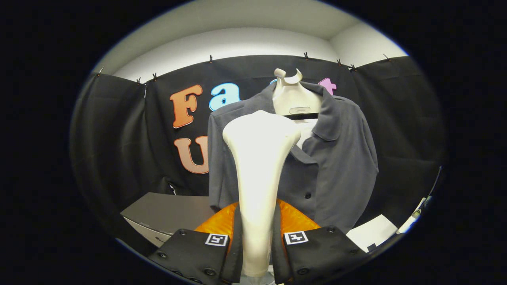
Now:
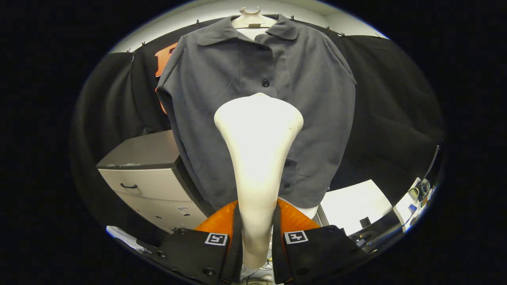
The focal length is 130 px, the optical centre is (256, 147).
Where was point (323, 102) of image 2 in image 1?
[350, 194]
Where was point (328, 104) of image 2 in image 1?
[354, 194]
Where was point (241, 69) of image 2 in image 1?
[290, 181]
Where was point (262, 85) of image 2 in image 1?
[307, 194]
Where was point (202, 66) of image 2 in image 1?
hidden
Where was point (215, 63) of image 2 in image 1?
hidden
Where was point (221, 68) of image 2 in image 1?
hidden
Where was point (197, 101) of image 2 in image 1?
hidden
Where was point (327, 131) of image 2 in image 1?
[349, 212]
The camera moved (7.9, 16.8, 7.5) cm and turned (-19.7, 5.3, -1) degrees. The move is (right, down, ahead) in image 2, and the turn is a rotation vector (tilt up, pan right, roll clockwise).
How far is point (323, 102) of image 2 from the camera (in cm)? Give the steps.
Same point in image 1: (350, 194)
Lens distortion: too large to triangulate
Depth: about 24.8 cm
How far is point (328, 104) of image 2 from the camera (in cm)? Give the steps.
Same point in image 1: (354, 194)
Lens distortion: too large to triangulate
Depth: about 24.9 cm
